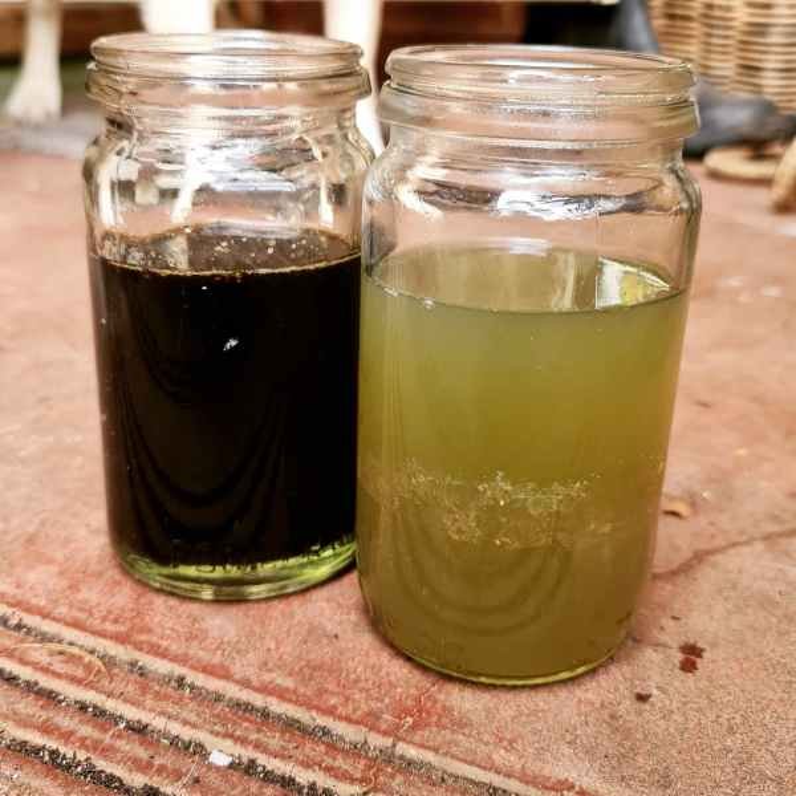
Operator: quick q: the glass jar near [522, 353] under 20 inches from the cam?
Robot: Yes.
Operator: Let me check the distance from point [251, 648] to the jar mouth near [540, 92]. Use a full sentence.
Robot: Between point [251, 648] and the jar mouth near [540, 92], the distance is 6 inches.
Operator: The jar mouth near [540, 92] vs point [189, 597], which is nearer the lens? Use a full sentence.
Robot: Of the jar mouth near [540, 92] and point [189, 597], the one in front from the camera's view is the jar mouth near [540, 92].
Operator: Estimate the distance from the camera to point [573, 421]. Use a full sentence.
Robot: The picture puts point [573, 421] at a depth of 14 inches.
